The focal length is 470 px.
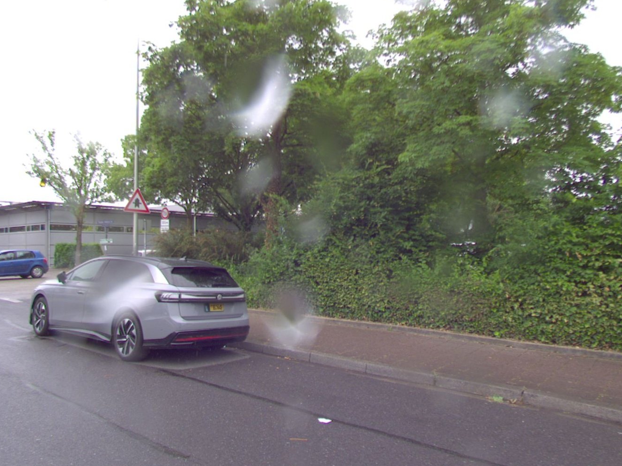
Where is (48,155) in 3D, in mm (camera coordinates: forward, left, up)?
(29521, 16930, 4886)

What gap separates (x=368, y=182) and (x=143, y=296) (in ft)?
16.9

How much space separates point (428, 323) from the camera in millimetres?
8480

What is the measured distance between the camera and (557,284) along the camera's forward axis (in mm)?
7179

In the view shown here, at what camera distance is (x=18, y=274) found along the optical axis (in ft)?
74.1

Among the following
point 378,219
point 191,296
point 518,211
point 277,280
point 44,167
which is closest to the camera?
point 191,296

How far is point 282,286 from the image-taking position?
10550 millimetres

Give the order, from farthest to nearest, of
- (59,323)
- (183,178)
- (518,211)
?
(183,178), (518,211), (59,323)

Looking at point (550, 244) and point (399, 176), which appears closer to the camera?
point (550, 244)

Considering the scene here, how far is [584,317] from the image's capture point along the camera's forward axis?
6.95 meters

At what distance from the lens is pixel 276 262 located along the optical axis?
13013mm

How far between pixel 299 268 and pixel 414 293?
9.60ft

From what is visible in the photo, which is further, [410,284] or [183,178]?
[183,178]

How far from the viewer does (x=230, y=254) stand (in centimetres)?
1515

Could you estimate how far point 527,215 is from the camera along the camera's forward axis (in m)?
8.38

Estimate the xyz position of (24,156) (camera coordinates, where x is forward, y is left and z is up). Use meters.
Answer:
(28.98, 18.25, 4.71)

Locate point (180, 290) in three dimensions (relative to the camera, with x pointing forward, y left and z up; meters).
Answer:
(6.39, 1.80, -0.78)

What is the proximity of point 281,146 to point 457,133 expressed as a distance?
6812mm

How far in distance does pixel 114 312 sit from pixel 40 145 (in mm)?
27835

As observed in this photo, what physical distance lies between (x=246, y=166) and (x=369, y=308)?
34.8 feet

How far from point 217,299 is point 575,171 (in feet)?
20.1

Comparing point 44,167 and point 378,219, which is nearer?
point 378,219

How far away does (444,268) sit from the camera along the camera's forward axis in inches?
335
